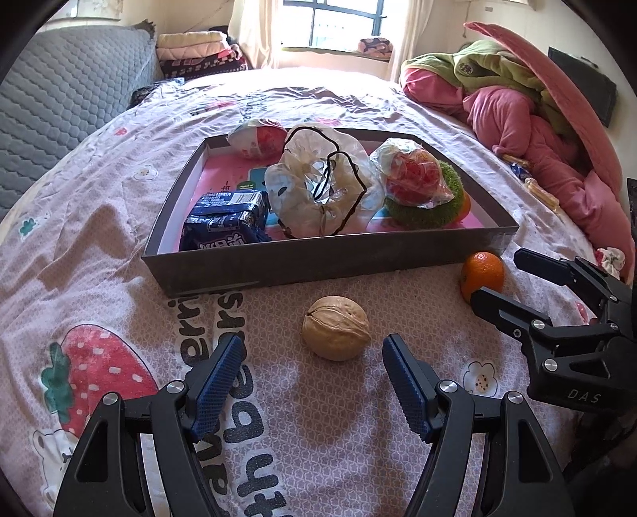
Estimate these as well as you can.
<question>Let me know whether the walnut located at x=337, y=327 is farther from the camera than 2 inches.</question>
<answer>Yes.</answer>
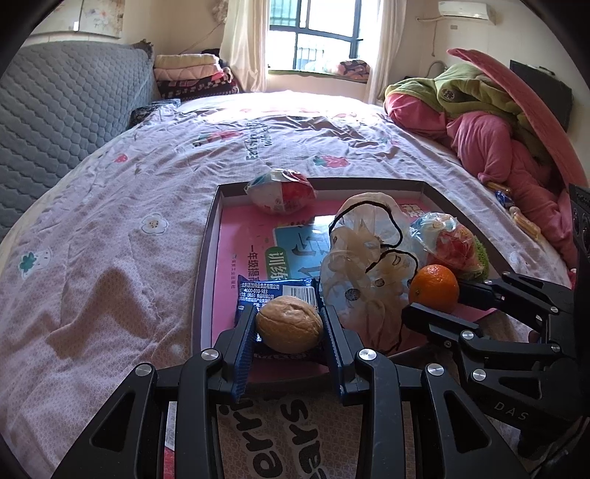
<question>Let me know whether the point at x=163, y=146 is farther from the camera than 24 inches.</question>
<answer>No.</answer>
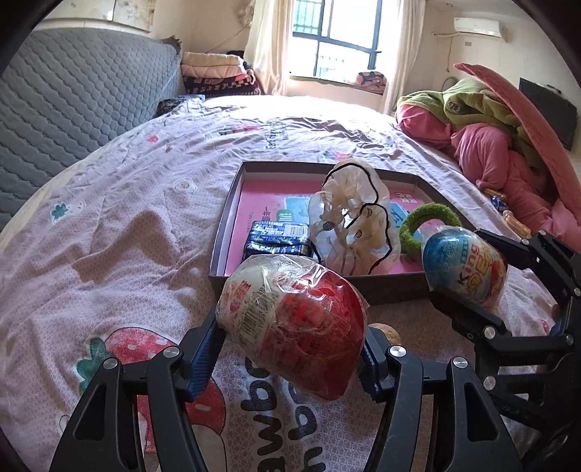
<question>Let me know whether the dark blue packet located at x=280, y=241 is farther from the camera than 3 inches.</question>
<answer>Yes.</answer>
